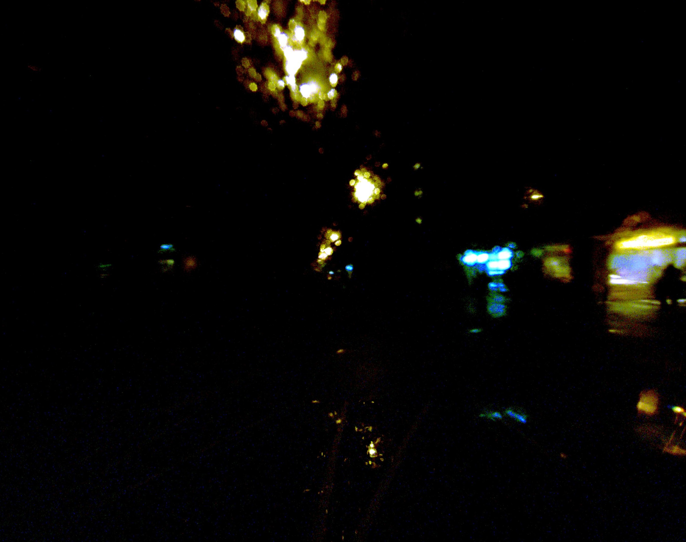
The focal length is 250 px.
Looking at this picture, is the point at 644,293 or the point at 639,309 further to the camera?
the point at 644,293

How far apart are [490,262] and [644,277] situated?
7.33 m

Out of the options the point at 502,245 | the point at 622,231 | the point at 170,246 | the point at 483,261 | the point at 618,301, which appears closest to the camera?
the point at 622,231

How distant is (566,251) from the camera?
1219 centimetres

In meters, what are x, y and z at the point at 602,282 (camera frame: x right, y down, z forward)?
(11.75, 0.51, 11.03)

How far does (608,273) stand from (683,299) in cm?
302

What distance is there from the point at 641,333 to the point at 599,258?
20.4 feet

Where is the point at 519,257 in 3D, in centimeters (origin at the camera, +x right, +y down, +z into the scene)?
(1089, -82, 1516)

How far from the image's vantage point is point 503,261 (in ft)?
54.7

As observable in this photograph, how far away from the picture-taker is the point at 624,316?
28.1 ft

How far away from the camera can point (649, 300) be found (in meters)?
9.64

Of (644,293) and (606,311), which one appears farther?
(644,293)

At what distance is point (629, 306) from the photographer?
1021 cm

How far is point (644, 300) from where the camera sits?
9.90 metres

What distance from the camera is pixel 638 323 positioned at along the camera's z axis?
7.60m

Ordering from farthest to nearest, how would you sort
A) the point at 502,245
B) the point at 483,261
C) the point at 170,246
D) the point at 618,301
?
the point at 483,261
the point at 502,245
the point at 170,246
the point at 618,301

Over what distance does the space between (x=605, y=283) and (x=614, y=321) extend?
14.2ft

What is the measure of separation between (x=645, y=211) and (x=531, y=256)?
5.50 meters

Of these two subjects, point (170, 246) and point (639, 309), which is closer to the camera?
point (639, 309)

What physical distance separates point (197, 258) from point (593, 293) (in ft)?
71.1

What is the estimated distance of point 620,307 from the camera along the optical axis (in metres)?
10.3

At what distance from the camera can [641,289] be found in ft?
36.9

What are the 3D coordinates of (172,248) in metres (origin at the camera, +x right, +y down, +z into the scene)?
(-10.74, -1.40, 15.79)
